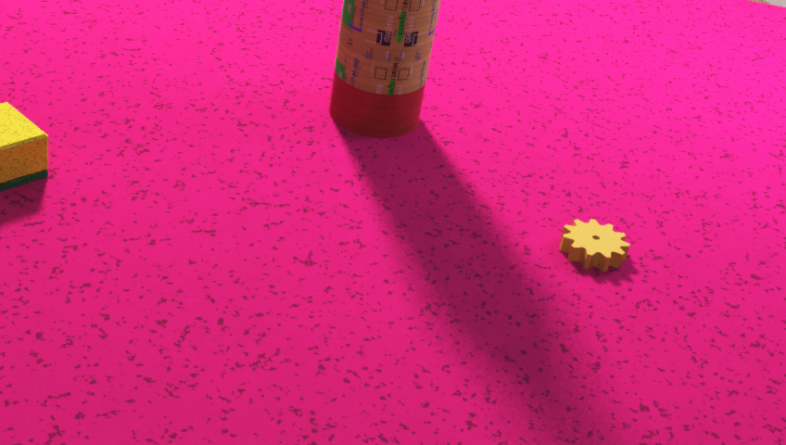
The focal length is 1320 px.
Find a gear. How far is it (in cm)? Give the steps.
Pixel: (594, 245)
Edge pixels: (562, 236), (626, 254)
Apparent size = √((626 - 562)² + (254 - 236)²) = 66 px
Real size ≈ 4.8 cm
Distance = focal length · real size / apparent size = 1320 · 4.8 / 66 = 96.0 cm
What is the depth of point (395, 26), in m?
1.018
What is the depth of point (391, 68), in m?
1.038
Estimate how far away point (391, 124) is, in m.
1.068
